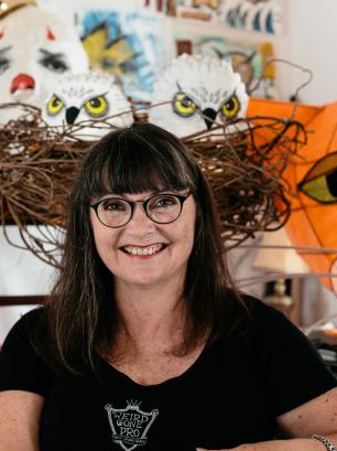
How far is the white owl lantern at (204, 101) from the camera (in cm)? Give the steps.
Opposite edges: (151, 96), (248, 96)
Physical size: about 13.2 cm
Size in pixels = 248 - 151 = 97 px
Focal length: about 750 px
Depth = focal length * physical size / size in pixels = 750 * 13.2 / 97 = 102.1 cm
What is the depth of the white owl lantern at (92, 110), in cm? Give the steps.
Opposite edges: (40, 107), (131, 107)
Physical size: about 12.4 cm
Size in pixels = 131 - 40 = 91 px
Depth = focal length * physical size / size in pixels = 750 * 12.4 / 91 = 102.2 cm
